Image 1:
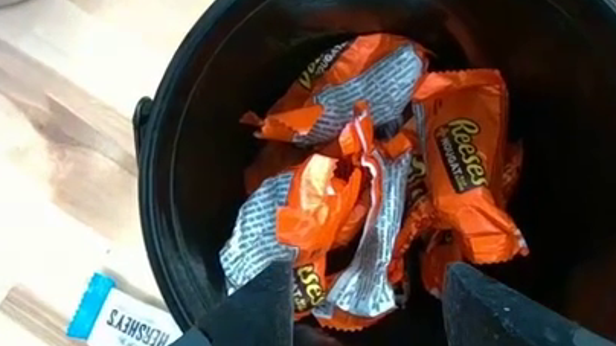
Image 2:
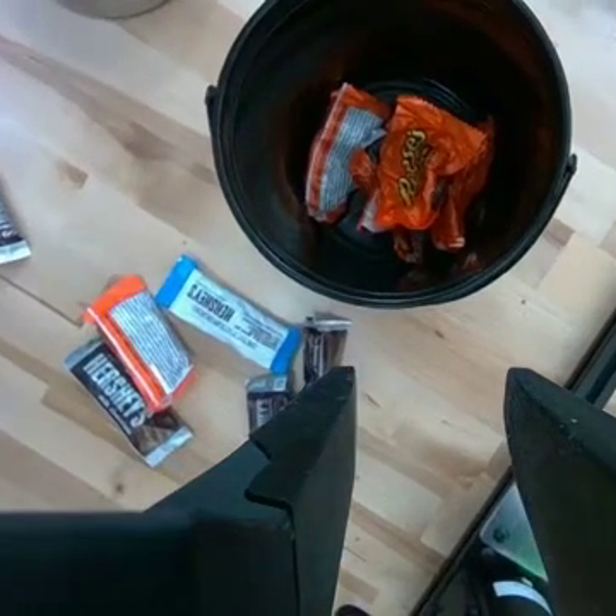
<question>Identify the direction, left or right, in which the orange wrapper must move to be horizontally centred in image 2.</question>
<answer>Right</answer>
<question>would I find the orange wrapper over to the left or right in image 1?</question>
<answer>Right</answer>
